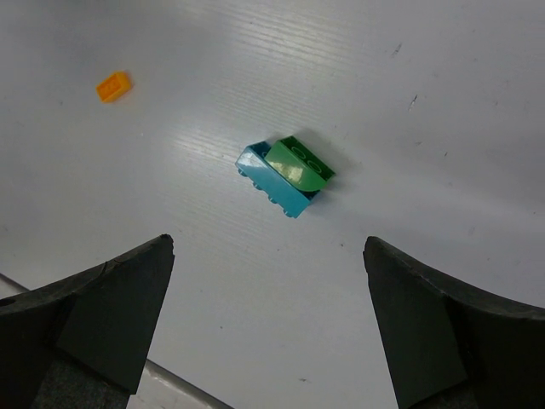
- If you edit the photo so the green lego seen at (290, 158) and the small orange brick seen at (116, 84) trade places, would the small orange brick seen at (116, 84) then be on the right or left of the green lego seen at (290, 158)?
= right
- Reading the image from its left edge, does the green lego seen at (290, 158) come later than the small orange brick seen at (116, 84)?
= yes
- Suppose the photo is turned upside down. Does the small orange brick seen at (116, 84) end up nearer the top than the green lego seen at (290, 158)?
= no
